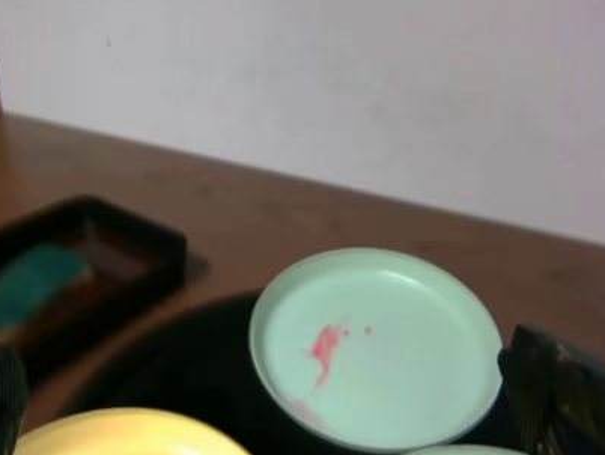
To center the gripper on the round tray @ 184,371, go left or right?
Left.

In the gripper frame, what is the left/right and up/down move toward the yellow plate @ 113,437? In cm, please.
Left by 8.7 cm, down by 19.1 cm.

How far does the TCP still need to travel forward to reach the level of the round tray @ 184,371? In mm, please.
211 mm.

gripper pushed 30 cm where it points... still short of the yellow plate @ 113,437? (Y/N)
N.

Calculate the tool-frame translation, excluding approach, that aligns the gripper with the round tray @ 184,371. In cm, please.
Left by 5.3 cm, down by 20.6 cm.

